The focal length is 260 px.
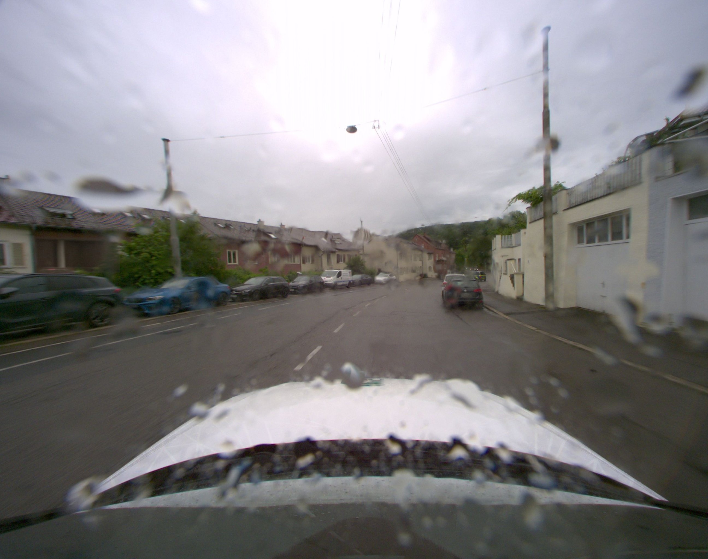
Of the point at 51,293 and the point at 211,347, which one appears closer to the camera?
the point at 211,347

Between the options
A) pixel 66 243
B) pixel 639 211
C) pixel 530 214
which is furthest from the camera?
pixel 66 243

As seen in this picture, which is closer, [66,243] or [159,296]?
[159,296]

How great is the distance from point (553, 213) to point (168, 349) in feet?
44.4

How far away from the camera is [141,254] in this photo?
505 inches

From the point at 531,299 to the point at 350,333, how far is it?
1018cm

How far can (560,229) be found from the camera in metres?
10.3

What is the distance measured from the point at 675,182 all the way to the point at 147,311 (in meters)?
15.5

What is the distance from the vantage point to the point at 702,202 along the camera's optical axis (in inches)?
223

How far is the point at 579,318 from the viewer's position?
8186mm

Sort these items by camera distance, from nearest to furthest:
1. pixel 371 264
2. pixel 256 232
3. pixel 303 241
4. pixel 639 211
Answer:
pixel 639 211, pixel 256 232, pixel 303 241, pixel 371 264

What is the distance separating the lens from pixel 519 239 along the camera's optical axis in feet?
63.5

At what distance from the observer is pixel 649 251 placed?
257 inches

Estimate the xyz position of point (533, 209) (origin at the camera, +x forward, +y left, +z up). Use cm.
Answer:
(1284, -845, 328)

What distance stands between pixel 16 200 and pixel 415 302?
84.4 feet

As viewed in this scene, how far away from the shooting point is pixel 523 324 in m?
8.35

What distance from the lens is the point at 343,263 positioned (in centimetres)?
4344

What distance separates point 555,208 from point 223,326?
13.2 metres

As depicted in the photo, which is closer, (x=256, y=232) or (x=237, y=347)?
(x=237, y=347)

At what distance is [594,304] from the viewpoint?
892 cm

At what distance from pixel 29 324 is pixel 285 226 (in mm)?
33048

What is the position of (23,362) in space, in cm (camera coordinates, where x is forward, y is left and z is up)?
(491, 622, -154)

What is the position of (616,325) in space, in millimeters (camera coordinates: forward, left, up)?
(6939, -6741, -1222)
